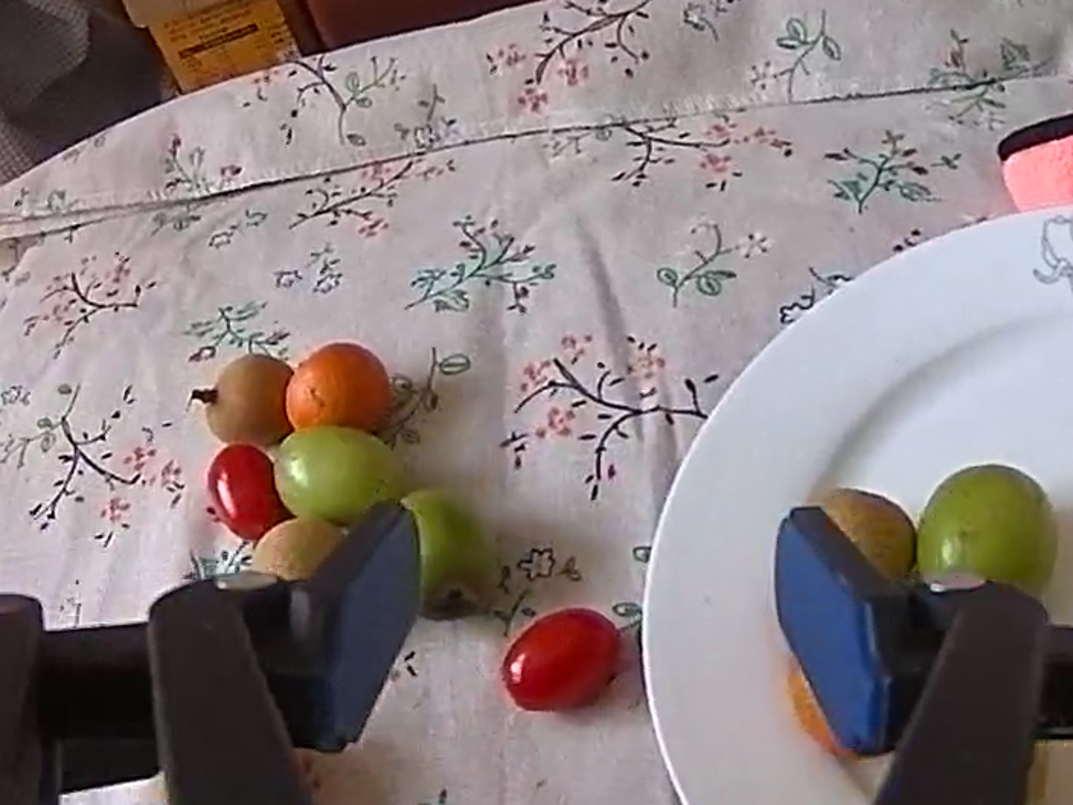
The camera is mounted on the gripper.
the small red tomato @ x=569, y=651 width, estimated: 2.5 cm
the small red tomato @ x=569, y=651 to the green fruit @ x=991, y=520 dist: 9.3 cm
